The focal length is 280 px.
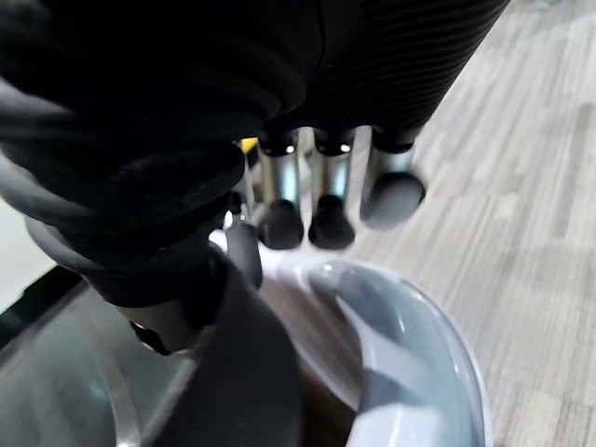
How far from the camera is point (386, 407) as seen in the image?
9.0 centimetres

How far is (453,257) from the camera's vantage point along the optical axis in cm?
68.6

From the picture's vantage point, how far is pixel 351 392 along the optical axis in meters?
0.117

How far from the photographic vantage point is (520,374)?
1.511 feet

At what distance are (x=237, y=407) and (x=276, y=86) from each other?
0.298 feet

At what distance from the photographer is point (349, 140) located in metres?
0.122

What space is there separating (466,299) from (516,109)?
0.755m

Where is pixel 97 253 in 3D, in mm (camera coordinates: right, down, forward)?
(-50, 4, 72)

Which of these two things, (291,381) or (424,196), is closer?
(291,381)

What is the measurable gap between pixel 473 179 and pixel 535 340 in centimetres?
50.6

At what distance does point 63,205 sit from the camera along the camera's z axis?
0.061 m

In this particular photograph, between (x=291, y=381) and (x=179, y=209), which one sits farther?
(x=291, y=381)

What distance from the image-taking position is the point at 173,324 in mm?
101

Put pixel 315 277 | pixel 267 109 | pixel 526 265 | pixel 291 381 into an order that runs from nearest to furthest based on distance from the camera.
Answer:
pixel 267 109 < pixel 291 381 < pixel 315 277 < pixel 526 265

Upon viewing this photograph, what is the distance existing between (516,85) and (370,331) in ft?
4.441

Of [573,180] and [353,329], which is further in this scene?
[573,180]

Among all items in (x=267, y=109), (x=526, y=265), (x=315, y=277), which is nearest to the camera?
(x=267, y=109)

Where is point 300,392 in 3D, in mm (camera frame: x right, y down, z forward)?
(3, 49, 89)

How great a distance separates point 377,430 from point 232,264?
6.8 centimetres

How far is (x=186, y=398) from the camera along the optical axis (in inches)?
3.19

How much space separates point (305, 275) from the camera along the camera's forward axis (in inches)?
5.16

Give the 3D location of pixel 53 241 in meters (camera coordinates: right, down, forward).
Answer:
(-0.063, 0.001, 0.075)

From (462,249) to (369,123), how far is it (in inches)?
28.29
